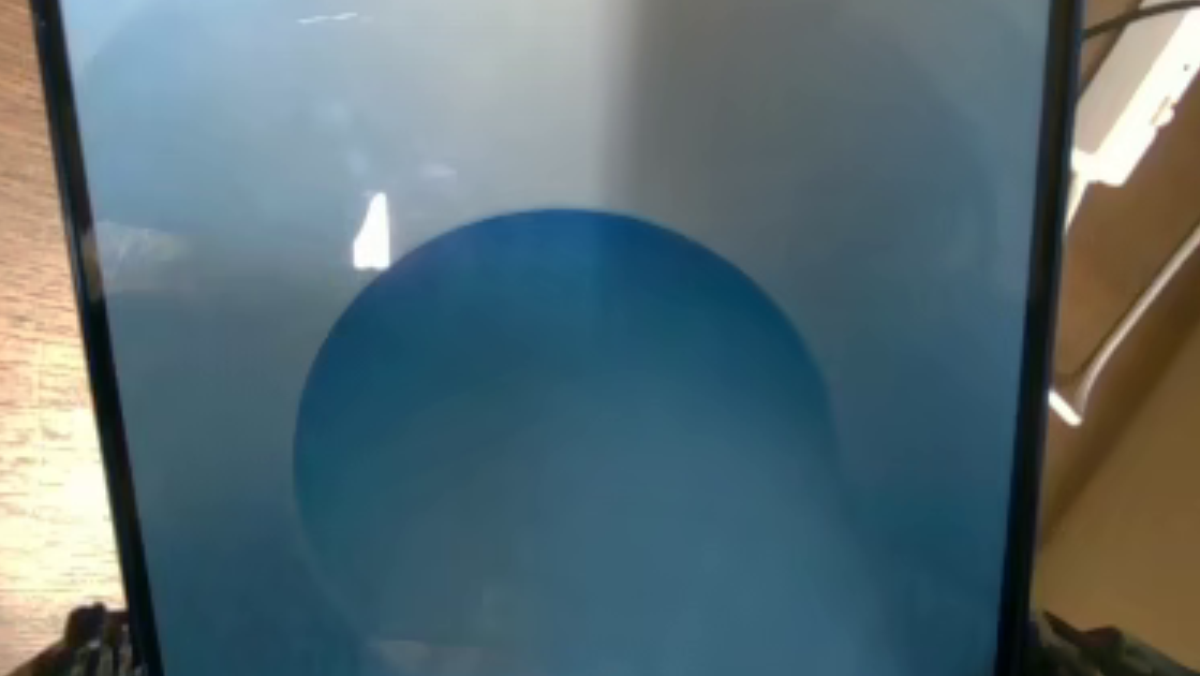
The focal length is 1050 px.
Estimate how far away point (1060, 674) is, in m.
0.082
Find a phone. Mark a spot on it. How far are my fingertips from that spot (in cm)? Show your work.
Where the fingertips would meet: at (577, 671), depth ≈ 9.5 cm
Phone: at (561, 101), depth ≈ 7.8 cm
Ahead = object depth − fingertip depth = 7.8 − 9.5 = -1.7 cm
Right of the fingertips ≈ -0.1 cm
Down from the fingertips ≈ -4.9 cm
Distance = √(ahead² + right² + down²) = √((-1.7)² + (-0.1)² + (-4.9)²) = 5.2 cm
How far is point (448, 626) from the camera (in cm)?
8.9
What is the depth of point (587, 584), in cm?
8.8
